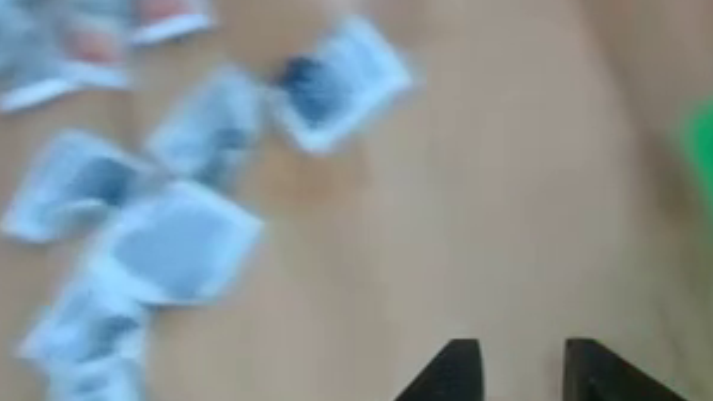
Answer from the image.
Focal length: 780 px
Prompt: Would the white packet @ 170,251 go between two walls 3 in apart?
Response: yep

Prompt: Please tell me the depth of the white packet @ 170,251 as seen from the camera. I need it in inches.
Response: About 11.6 in from the camera.

